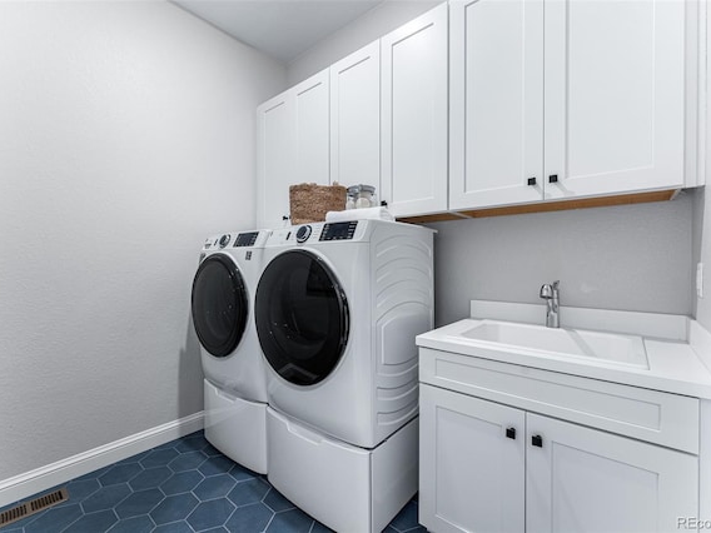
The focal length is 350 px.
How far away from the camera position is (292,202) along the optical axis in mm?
1939

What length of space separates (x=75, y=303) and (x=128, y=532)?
1158 millimetres

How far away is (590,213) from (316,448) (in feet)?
5.23

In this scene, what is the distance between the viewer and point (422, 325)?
5.83ft

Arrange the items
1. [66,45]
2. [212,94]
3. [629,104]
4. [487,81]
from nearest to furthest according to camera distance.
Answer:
[629,104] → [487,81] → [66,45] → [212,94]

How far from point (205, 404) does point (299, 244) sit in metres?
1.30

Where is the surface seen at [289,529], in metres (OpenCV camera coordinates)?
(-0.28, 1.13, 1.51)

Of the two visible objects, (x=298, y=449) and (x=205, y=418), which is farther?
(x=205, y=418)

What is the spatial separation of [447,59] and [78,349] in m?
2.41

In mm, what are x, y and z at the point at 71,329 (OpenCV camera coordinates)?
(-1524, 340, 1908)

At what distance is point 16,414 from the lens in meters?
1.74

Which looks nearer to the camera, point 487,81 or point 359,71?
point 487,81

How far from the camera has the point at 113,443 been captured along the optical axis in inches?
80.6

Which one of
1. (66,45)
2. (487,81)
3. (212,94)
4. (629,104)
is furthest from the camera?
(212,94)

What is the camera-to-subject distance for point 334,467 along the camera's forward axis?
4.86ft

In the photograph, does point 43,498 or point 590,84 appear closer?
point 590,84

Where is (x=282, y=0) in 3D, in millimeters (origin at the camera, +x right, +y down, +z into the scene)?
(-468, -1704, 2268)

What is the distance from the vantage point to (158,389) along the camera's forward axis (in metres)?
2.24

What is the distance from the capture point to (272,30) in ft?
8.38

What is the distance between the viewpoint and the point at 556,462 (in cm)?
113

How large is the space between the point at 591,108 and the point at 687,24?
12.4 inches

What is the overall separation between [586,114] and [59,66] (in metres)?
2.50

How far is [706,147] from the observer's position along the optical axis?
3.56 feet
